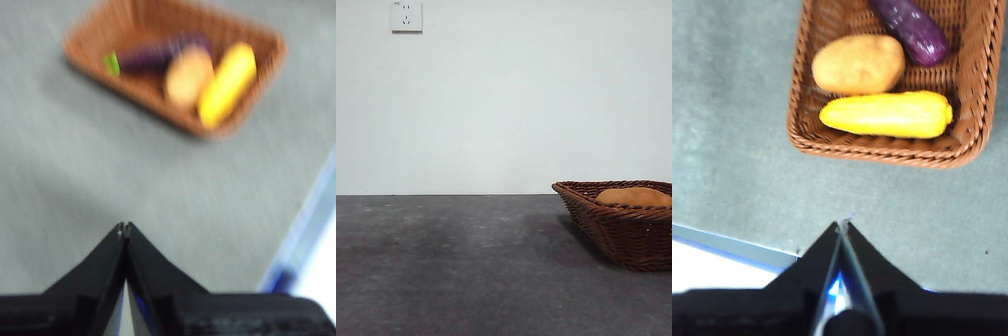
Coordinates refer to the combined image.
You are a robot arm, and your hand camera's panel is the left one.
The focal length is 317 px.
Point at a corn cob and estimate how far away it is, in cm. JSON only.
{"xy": [228, 83], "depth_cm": 43.9}
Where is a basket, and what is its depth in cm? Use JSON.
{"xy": [98, 66], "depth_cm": 47.7}
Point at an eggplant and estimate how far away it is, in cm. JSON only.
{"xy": [158, 52], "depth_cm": 49.4}
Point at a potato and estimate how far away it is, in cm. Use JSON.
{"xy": [188, 76], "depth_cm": 45.0}
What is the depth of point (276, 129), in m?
0.462
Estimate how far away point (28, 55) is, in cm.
57.9
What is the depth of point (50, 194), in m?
0.449
